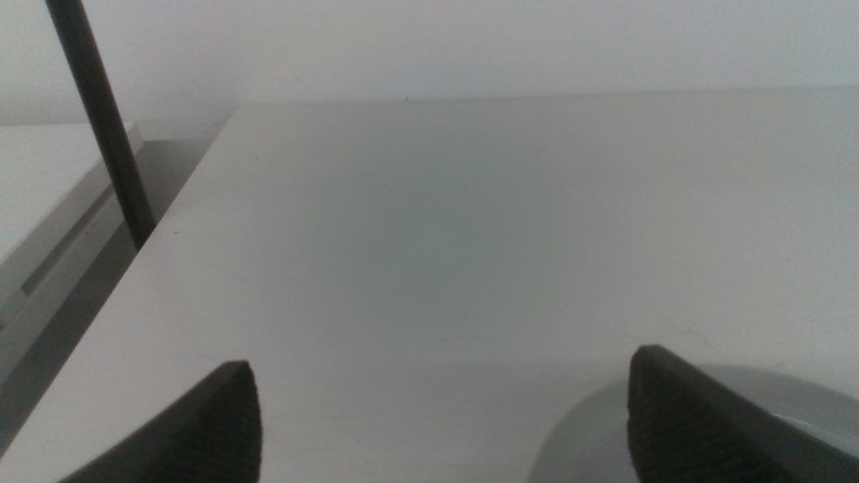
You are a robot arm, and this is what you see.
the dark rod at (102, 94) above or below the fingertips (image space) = above
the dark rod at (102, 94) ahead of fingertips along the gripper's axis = 30.8 cm
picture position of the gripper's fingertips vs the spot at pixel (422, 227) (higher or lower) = lower
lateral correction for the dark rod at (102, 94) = left
